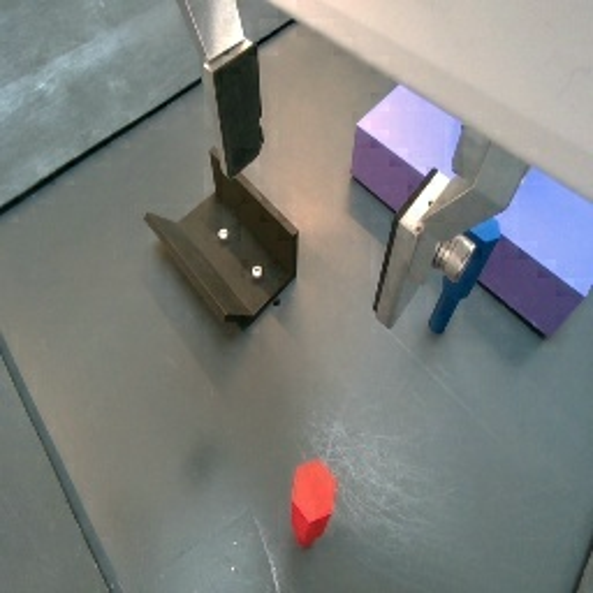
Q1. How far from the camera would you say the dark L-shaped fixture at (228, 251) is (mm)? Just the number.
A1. 361

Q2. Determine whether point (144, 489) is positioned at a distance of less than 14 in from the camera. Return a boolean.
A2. True

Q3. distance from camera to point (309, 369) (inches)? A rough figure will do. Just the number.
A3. 12

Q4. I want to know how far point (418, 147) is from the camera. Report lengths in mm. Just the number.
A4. 356

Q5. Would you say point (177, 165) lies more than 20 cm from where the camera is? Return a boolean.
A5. True

